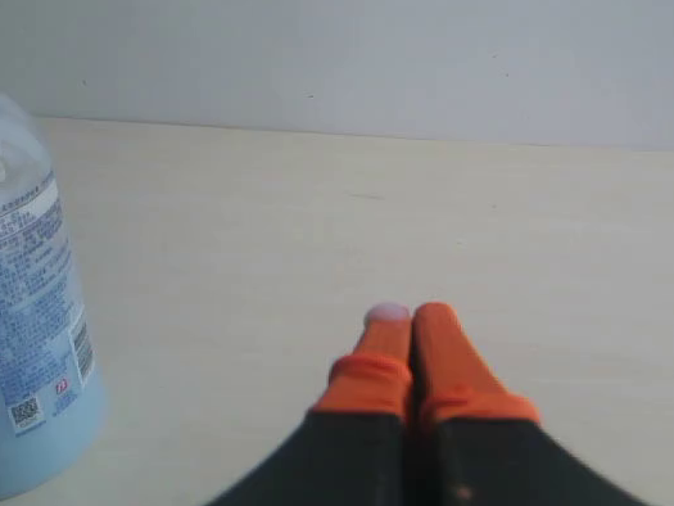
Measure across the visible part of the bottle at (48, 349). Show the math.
Real size ≈ 16.0 cm
Edge pixels: (48, 150), (48, 478)
Size in the image = 478 - 150 = 328 px
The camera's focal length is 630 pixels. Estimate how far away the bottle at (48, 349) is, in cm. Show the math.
Distance = focal length · real size / size in the image = 630 · 16.0 / 328 = 30.7 cm
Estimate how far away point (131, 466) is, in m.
0.321
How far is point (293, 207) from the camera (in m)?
0.553
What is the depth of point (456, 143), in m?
0.692
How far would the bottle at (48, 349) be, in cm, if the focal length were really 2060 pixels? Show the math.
Distance = focal length · real size / size in the image = 2060 · 16.0 / 328 = 100.5 cm
